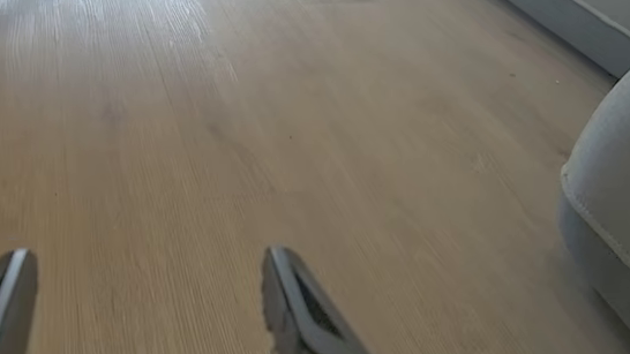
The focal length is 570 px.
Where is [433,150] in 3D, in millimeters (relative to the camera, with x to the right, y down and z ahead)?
(173, -40, 939)

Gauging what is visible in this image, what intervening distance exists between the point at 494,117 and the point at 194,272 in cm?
61.2

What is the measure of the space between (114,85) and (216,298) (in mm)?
472

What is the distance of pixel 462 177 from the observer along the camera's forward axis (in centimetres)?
90.1

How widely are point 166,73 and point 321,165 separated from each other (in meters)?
0.338

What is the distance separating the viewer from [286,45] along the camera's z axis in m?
1.123

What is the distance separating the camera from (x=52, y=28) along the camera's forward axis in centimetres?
103.6

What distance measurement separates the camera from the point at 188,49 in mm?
1061

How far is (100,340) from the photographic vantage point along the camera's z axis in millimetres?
566

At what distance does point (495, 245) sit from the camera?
0.801 metres

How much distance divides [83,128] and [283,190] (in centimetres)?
32.4

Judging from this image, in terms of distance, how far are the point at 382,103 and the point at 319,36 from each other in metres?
0.242

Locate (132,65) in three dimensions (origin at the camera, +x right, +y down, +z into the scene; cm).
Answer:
(-32.7, -20.6, 98.6)

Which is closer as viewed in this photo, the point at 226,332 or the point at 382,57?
the point at 226,332

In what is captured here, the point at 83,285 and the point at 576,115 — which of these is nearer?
the point at 83,285

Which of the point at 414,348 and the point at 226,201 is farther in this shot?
the point at 226,201

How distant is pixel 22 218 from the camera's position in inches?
26.27

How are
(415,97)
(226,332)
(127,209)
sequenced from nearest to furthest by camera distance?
(226,332), (127,209), (415,97)

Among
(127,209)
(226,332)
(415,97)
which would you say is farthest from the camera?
(415,97)

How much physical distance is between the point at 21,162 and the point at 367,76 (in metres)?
0.627

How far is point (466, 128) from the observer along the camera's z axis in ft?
3.282

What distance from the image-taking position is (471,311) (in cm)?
70.6

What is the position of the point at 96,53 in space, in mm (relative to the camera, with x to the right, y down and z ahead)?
(-401, -234, 997)
